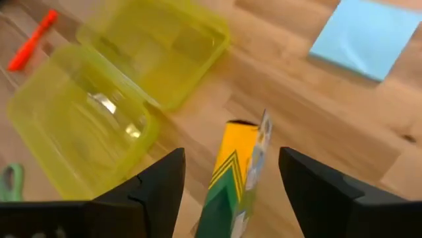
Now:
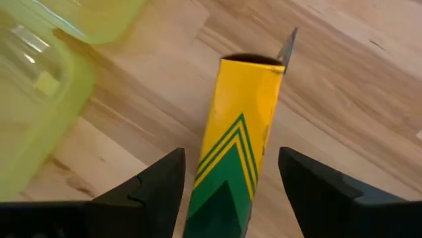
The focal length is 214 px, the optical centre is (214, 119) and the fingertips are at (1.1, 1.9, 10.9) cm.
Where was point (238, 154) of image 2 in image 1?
[232, 172]
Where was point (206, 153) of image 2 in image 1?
[214, 172]
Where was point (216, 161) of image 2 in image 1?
[219, 176]
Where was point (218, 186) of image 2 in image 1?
[220, 189]
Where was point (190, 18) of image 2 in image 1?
[220, 96]
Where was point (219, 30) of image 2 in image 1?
[238, 102]
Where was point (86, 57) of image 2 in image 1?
[158, 118]
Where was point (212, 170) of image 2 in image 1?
[217, 180]
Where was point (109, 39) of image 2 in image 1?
[172, 106]
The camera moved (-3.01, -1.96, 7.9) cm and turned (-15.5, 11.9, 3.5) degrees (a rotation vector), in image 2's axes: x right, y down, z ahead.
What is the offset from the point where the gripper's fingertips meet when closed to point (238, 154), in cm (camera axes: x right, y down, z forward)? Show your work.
Match in image 1: (232, 172)
Lens distortion: small
Corrected for the turn = (232, 172) rotated by (15.5, -11.9, -3.5) degrees = (189, 113)
Parallax in x = 189 - 238 = -49 px
Pixels from centre = 189 - 214 = -25 px
Depth = (focal length * move right - pixels from centre * move ahead) / parallax = (214 * (-3.01) - (-25) * 7.9) / (-49) = (-644.14 - (-197.5)) / (-49) = -446.64 / (-49) = 9.1 cm
Right of the camera = (x - centre x) * depth / focal length = (238 - 214) * 9.1 / 214 = 1.0 cm
Down from the camera = (y - centre y) * depth / focal length = (154 - 119) * 9.1 / 214 = 1.5 cm
From the fingertips = (right, down, depth) - fingertips = (1.0, 1.5, 9.1) - (1.1, 1.9, 10.9) = (-0.1, -0.4, -1.8) cm
Between the fingers? yes
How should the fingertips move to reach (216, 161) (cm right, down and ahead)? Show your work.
Match in image 1: (219, 176)
Lens distortion: small
Corrected for the turn = (219, 176) rotated by (15.5, -11.9, -3.5) degrees = (176, 118)
Parallax in y = 118 - 161 = -43 px
Pixels from centre = 118 - 119 = -1 px
Depth = (focal length * move down - pixels from centre * move ahead) / parallax = (214 * (-1.96) - (-1) * 7.9) / (-43) = (-419.44 - (-7.9)) / (-43) = -411.54 / (-43) = 9.6 cm
Right of the camera = (x - centre x) * depth / focal length = (216 - 214) * 9.6 / 214 = 0.1 cm
Down from the camera = (y - centre y) * depth / focal length = (161 - 119) * 9.6 / 214 = 1.9 cm
From the fingertips = (right, down, depth) - fingertips = (0.1, 1.9, 9.6) - (1.1, 1.9, 10.9) = (-1.0, 0.0, -1.3) cm
Between the fingers? yes
